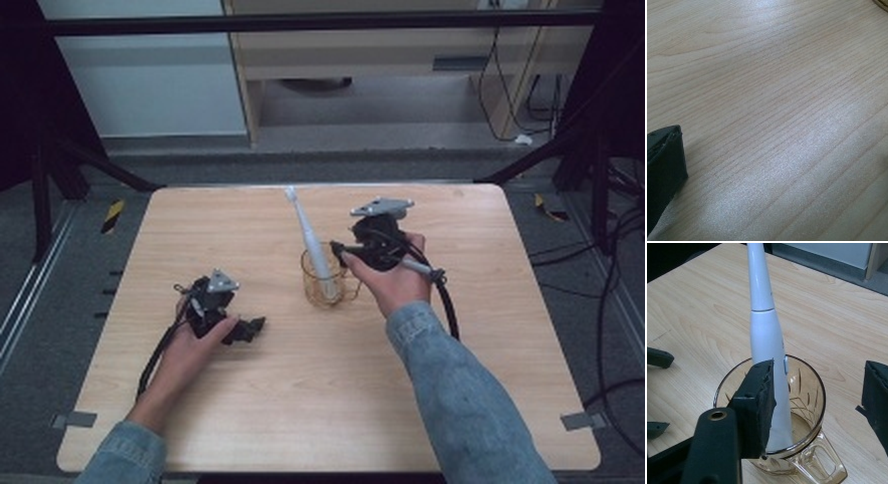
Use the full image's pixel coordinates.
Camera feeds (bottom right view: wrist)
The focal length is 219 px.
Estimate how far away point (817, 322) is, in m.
0.336
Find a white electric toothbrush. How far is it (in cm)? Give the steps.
Pixel: (763, 328)
Edges: (751, 348), (783, 344)
Apparent span = sqrt((783 - 751)^2 + (348 - 344)^2) = 32 px
Actual span: about 2.1 cm
Distance from the camera = focal length * actual span / apparent span = 219 * 2.1 / 32 = 14.4 cm
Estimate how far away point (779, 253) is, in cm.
161.1
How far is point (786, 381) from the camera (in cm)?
16.7
